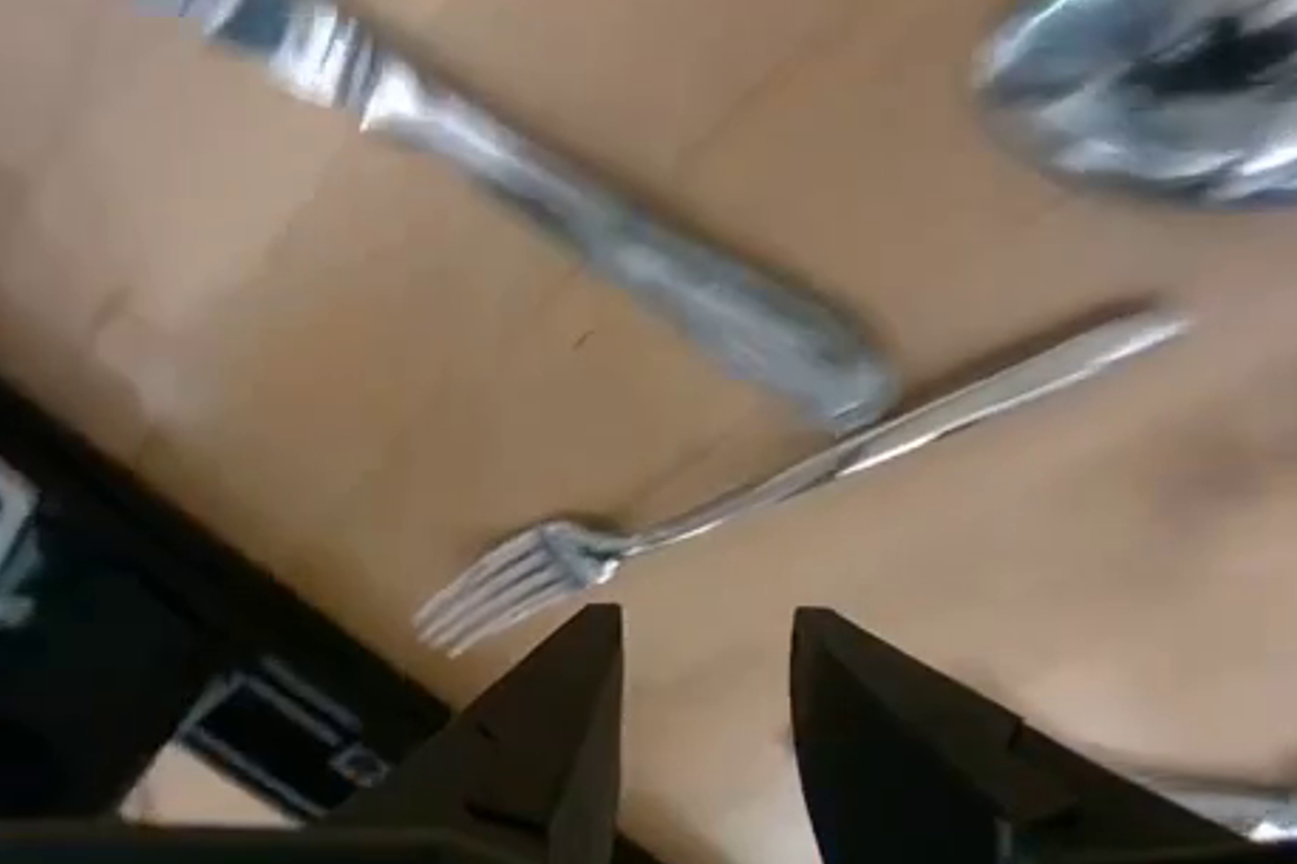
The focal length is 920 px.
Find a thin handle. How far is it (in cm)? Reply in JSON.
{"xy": [1125, 338], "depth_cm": 16.4}
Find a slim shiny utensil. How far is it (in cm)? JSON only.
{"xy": [559, 556], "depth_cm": 23.4}
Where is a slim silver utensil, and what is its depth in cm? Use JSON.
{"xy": [760, 321], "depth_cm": 18.0}
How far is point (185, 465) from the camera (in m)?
0.246
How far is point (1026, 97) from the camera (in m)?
0.144
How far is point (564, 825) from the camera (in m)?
0.064
